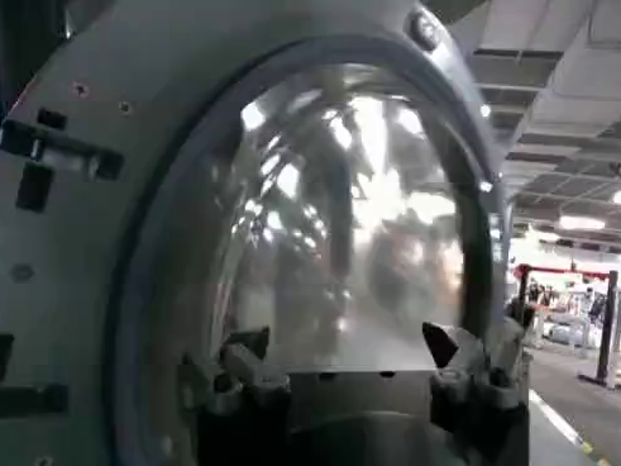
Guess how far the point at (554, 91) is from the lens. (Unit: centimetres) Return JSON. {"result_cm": 616.8}
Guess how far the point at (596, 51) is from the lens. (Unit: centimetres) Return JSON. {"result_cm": 506.9}
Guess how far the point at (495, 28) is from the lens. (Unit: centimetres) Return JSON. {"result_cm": 561.2}
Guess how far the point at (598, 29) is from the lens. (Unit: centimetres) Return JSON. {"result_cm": 471.1}
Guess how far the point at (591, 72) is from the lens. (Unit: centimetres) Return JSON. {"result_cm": 550.5}
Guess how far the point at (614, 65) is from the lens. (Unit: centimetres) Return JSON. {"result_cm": 524.4}
